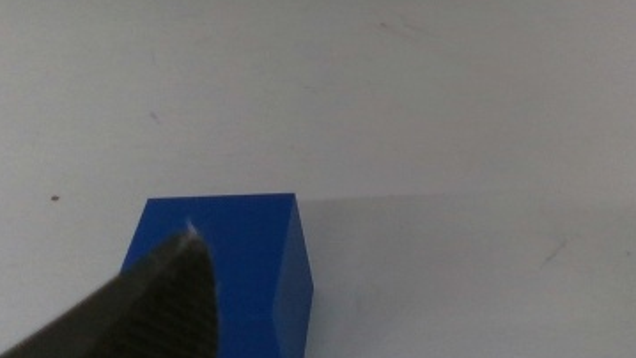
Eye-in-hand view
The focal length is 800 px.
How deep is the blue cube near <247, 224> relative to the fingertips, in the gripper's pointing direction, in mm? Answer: Approximately 134 millimeters.
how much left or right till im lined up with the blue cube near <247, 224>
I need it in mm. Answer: It's 63 millimeters to the left.
